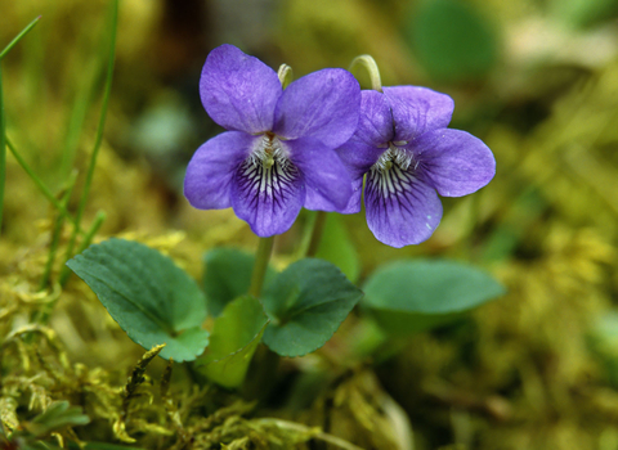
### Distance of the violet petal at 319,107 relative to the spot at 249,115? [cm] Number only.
0.9

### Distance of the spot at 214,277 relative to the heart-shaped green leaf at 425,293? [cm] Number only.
3.3

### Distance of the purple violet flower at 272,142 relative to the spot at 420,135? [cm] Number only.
1.9

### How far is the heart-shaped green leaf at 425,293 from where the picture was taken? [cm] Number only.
12.2

